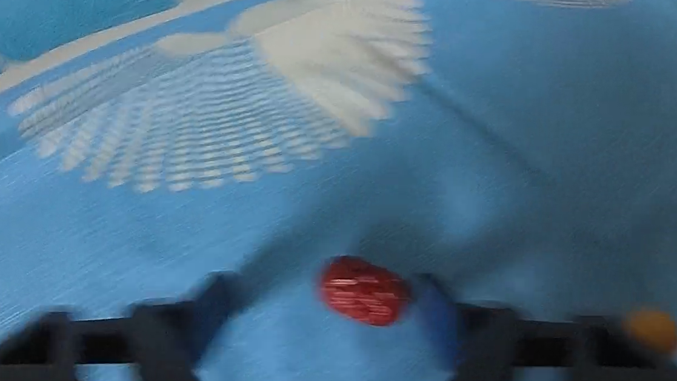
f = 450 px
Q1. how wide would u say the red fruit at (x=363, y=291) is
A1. 20mm wide.

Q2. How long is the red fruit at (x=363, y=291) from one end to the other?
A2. About 31mm.

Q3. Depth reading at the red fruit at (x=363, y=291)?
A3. The red fruit at (x=363, y=291) sits about 145mm away.

